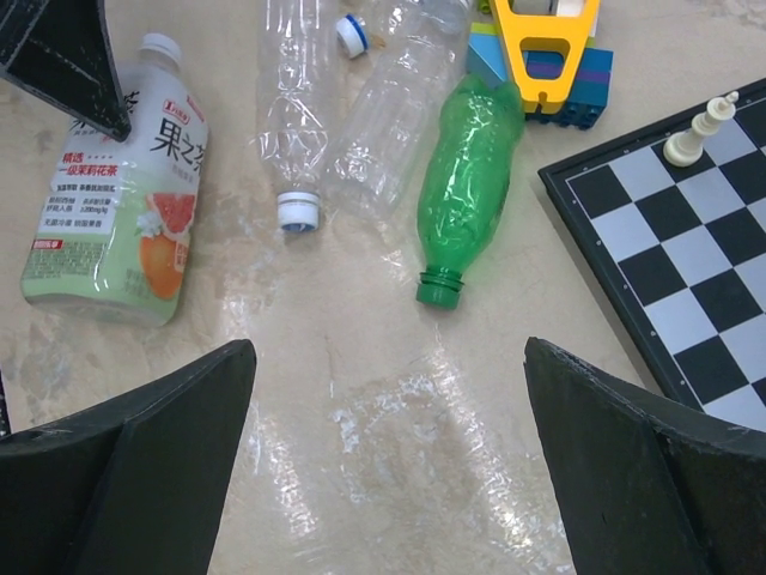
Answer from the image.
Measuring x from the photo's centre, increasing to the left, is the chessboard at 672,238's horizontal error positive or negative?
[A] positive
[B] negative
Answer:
[B] negative
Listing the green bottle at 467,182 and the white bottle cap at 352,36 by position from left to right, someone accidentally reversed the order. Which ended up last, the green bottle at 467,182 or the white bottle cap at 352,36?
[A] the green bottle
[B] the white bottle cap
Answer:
[B] the white bottle cap
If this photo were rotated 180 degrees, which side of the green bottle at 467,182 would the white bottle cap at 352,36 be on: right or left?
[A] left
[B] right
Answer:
[B] right
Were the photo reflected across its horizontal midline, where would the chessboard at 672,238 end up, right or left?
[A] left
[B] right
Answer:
[B] right
